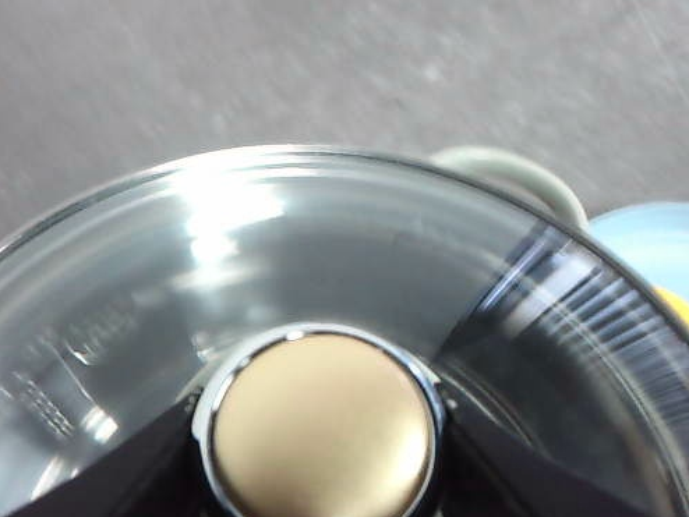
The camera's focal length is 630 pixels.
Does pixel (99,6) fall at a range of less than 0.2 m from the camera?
No

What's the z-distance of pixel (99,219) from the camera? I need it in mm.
About 175 mm from the camera.

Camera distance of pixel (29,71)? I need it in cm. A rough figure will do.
Close to 45 cm.

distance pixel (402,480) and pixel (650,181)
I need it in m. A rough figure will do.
Looks like 0.37 m.

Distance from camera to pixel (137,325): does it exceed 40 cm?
No

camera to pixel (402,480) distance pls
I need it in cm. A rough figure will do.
Around 10 cm.

